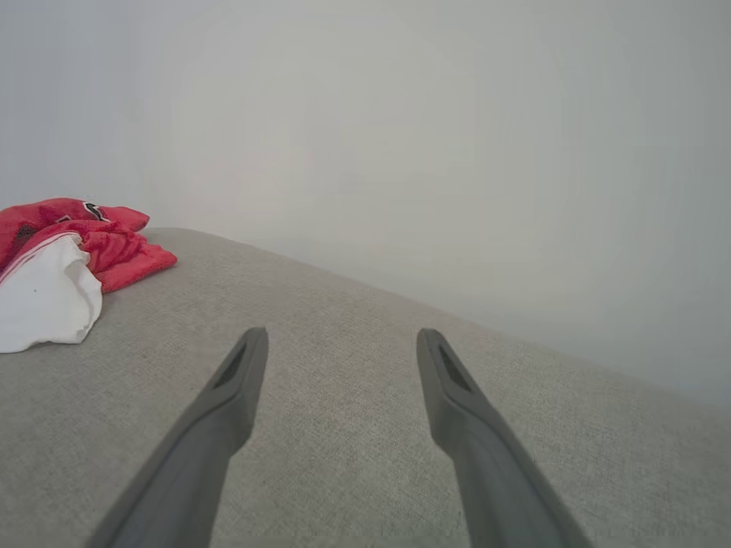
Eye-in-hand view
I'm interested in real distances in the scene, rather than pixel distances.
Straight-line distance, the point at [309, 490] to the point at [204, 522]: 11.2 cm.
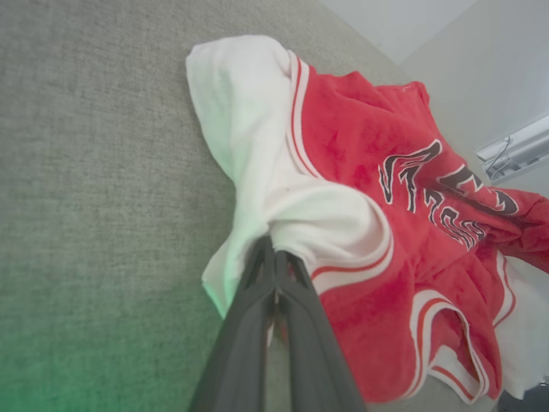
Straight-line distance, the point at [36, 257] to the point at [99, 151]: 3.8 cm.
